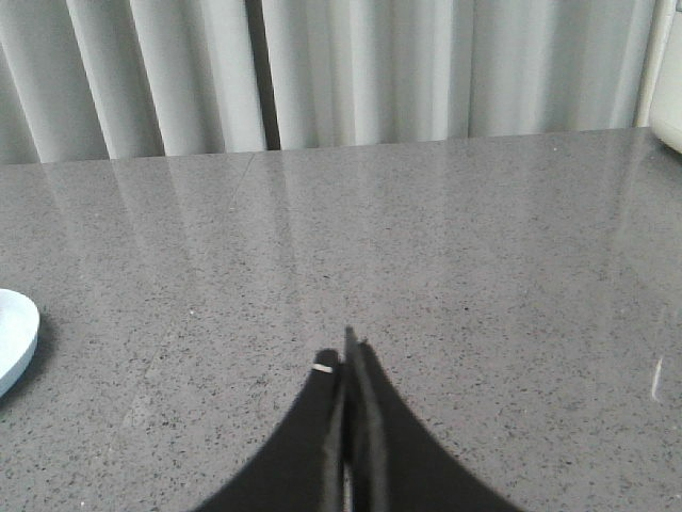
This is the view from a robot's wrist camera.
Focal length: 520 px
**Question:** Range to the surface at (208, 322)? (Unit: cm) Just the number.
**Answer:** 41.8

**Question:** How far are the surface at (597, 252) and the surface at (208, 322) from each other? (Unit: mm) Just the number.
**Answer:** 343

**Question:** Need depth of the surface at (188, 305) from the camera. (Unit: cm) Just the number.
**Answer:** 44.1

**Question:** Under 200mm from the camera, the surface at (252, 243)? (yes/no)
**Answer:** No.

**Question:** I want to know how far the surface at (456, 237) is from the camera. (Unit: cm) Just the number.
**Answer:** 51.5

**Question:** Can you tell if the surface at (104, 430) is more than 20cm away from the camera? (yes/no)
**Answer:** Yes.

